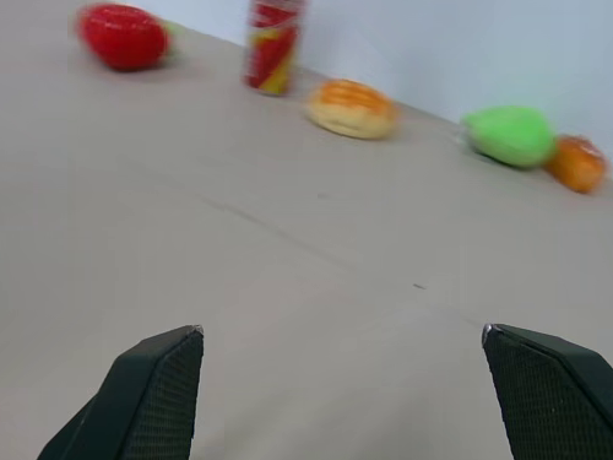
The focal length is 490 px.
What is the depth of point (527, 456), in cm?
8.6
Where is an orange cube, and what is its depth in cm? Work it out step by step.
Position in the image: (576, 166)
Opposite edges: (556, 149), (602, 179)
Size in pixels = sqrt((602 - 556)^2 + (179 - 149)^2) = 55 px
Physical size: about 5.5 cm
Distance = focal length * physical size / size in pixels = 490 * 5.5 / 55 = 49.0 cm
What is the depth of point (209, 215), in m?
0.304
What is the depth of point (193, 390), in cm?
9.4
